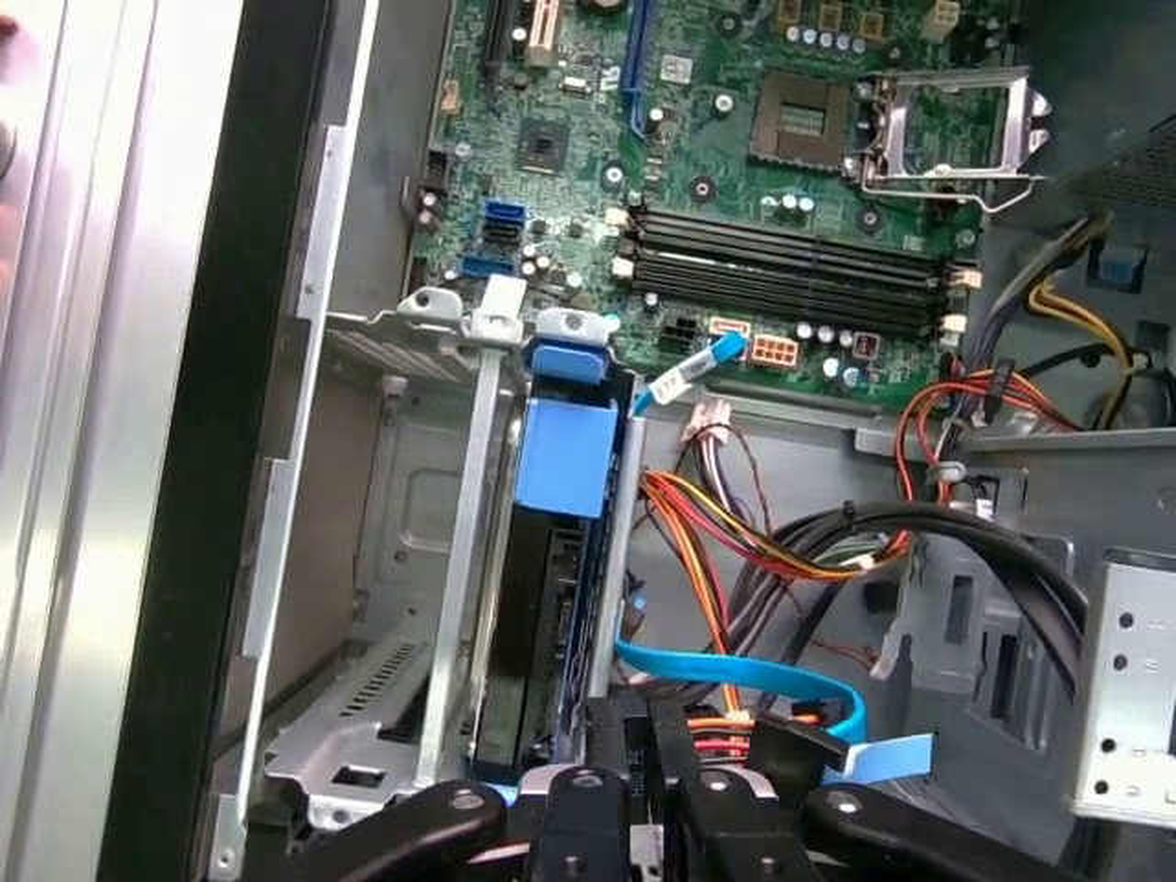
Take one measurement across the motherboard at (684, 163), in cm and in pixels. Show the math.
True span ≈ 24.5 cm
Edge pixels: (435, 122), (981, 213)
Apparent span = √((981 − 435)² + (213 − 122)²) = 554 px
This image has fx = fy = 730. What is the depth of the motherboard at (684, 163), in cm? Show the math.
Distance = focal length × true span ÷ apparent span = 730 × 24.5 ÷ 554 = 32.3 cm
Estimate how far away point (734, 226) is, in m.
0.314
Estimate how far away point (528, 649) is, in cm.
17.8
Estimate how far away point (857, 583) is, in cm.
33.4
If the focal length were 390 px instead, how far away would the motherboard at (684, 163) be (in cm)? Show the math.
Distance = focal length × true span ÷ apparent span = 390 × 24.5 ÷ 554 = 17.2 cm
